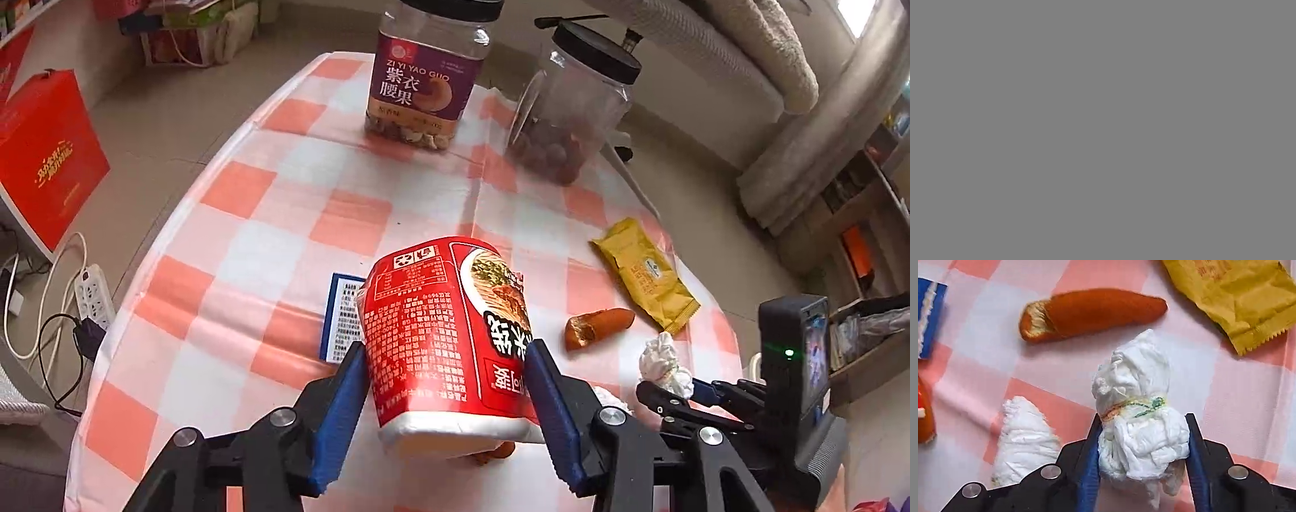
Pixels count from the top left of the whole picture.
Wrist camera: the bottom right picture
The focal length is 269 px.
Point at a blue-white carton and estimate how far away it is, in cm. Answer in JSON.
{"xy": [927, 316], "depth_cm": 13.8}
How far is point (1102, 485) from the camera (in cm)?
12.7
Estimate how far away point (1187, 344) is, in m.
0.15
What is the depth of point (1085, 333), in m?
0.15
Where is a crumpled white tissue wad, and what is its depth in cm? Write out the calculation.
Pixel: (1142, 420)
Edges: (1102, 424), (1184, 416)
Size in the image = √((1184 − 1102)² + (424 − 416)²) = 82 px
Real size ≈ 3.2 cm
Depth = focal length × real size / size in the image = 269 × 3.2 / 82 = 10.5 cm
